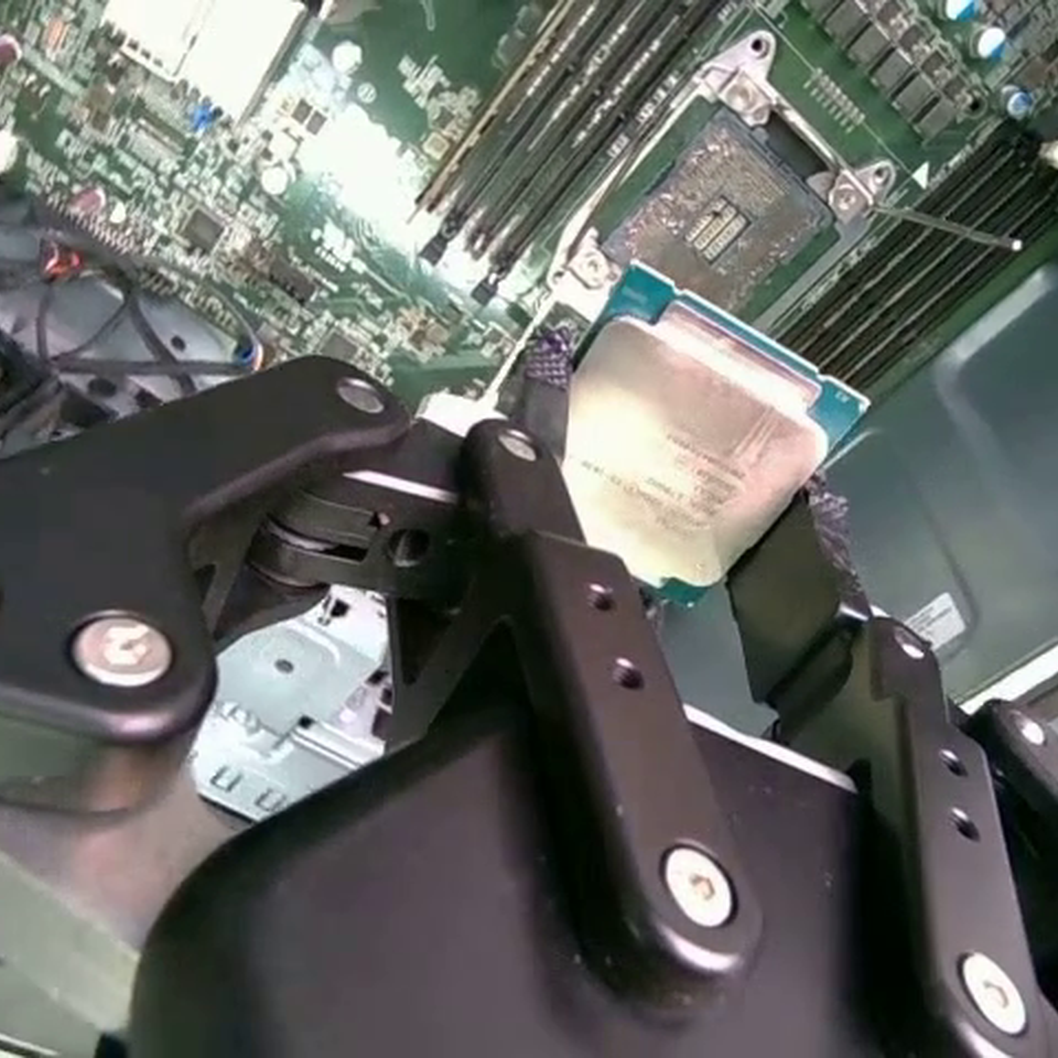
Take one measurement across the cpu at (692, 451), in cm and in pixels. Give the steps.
Real size ≈ 4.1 cm
Edges: (571, 377), (781, 506)
Size in pixels = √((781 − 571)² + (506 − 377)²) = 246 px
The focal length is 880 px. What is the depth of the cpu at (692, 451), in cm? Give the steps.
Distance = focal length × real size ÷ size in pixels = 880 × 4.1 ÷ 246 = 14.7 cm
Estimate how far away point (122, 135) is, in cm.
27.8
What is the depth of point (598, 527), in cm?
15.2
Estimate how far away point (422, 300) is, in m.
0.307
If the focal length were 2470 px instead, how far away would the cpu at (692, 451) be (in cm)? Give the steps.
Distance = focal length × real size ÷ size in pixels = 2470 × 4.1 ÷ 246 = 41.2 cm
